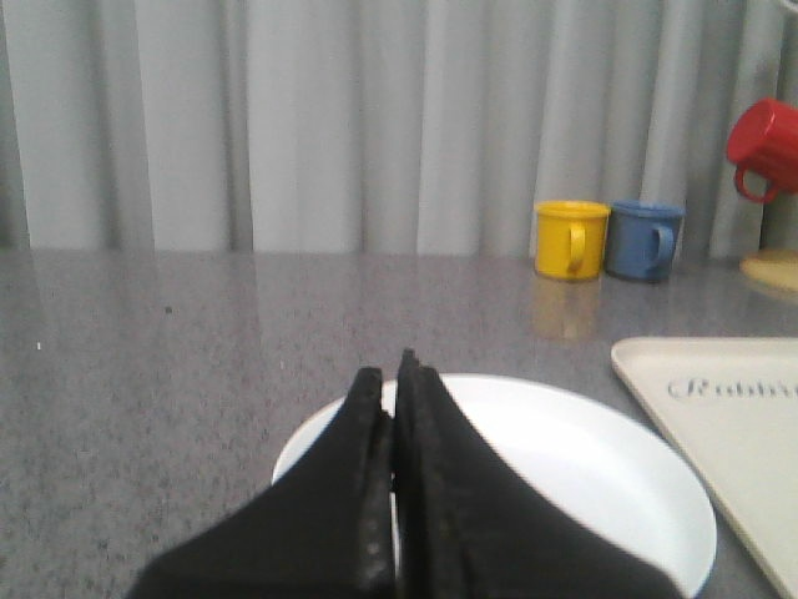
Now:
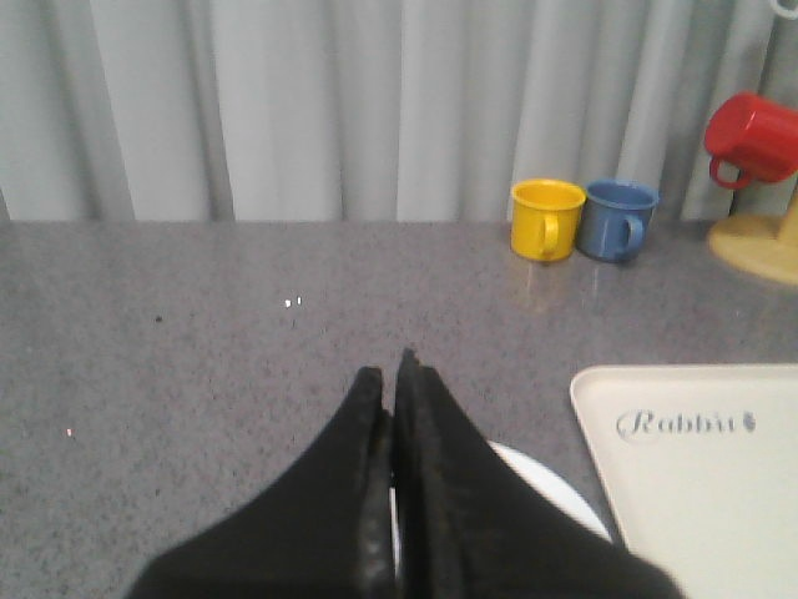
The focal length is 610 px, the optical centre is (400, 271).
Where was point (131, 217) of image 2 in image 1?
[151, 248]
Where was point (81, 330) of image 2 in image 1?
[87, 317]
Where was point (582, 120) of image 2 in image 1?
[602, 152]
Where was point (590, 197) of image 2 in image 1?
[615, 210]
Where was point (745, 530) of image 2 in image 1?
out of view
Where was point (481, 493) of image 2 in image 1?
on the gripper
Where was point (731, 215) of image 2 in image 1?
[761, 248]
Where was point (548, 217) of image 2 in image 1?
[573, 225]
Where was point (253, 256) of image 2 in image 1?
[271, 272]
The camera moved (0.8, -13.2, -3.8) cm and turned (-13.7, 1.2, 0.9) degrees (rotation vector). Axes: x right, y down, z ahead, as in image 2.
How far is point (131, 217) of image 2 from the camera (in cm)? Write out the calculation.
In image 1: (151, 248)
Lens distortion: small
Corrected for the turn = (151, 248) rotated by (13.7, -1.2, -0.9) degrees = (125, 101)
Parallax in y = 101 - 217 = -116 px
Pixels from centre = 101 - 271 = -170 px
Depth = (focal length * move down - pixels from centre * move ahead) / parallax = (610 * (-13.2) - (-170) * (-3.8)) / (-116) = (-8052 - 646) / (-116) = -8698 / (-116) = 75.0 cm
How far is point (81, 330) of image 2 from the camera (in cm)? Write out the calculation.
In image 1: (87, 317)
Lens distortion: small
Corrected for the turn = (87, 317) rotated by (13.7, -1.2, -0.9) degrees = (67, 175)
Parallax in y = 175 - 330 = -155 px
Pixels from centre = 175 - 271 = -96 px
Depth = (focal length * move down - pixels from centre * move ahead) / parallax = (610 * (-13.2) - (-96) * (-3.8)) / (-155) = (-8052 - 364.8) / (-155) = -8416.8 / (-155) = 54.3 cm
